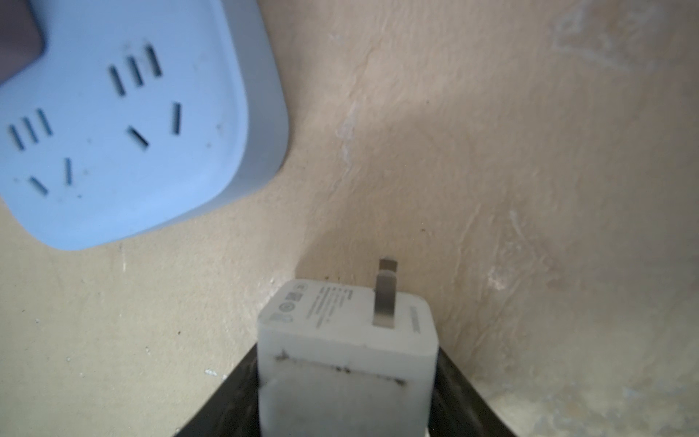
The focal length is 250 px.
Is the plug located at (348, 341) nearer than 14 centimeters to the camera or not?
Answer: Yes
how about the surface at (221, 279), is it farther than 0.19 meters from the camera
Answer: No
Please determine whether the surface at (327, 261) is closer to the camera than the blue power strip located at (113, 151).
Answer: No
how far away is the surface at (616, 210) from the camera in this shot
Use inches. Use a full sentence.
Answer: From where the picture was taken, the surface at (616, 210) is about 3.0 inches away.
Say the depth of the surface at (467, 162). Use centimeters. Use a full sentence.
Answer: The surface at (467, 162) is at a depth of 8.2 centimeters.
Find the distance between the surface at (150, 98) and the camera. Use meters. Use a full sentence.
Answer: From where the picture was taken, the surface at (150, 98) is about 0.064 meters away.
